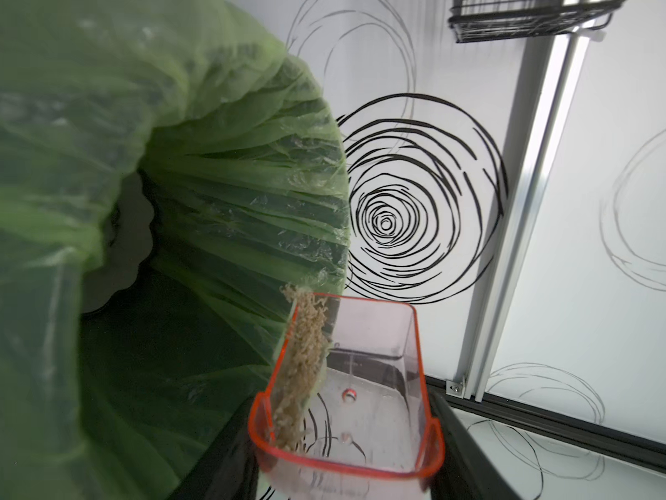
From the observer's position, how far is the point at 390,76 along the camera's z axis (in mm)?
355

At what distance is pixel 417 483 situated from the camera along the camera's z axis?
0.06 m

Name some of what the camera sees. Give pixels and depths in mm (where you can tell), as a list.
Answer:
- green bag [232,195]: 236 mm
- clear pink tray [383,346]
- shavings [301,368]

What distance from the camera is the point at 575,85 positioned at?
269mm

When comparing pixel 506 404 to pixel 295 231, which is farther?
pixel 506 404

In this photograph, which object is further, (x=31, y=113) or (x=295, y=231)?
(x=295, y=231)

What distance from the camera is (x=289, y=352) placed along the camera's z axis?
0.11m

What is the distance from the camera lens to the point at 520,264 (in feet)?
1.19

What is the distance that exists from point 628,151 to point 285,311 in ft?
1.30

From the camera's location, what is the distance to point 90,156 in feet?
0.20

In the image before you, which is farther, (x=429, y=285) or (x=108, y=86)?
(x=429, y=285)

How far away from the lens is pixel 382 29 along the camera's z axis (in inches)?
13.24

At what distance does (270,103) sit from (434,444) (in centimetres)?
15.1

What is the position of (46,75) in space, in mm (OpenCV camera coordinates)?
(-67, -38, 67)

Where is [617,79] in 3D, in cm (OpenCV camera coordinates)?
(28.9, -16.1, 27.2)

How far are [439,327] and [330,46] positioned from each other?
1.459ft

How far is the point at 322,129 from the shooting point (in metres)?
0.17
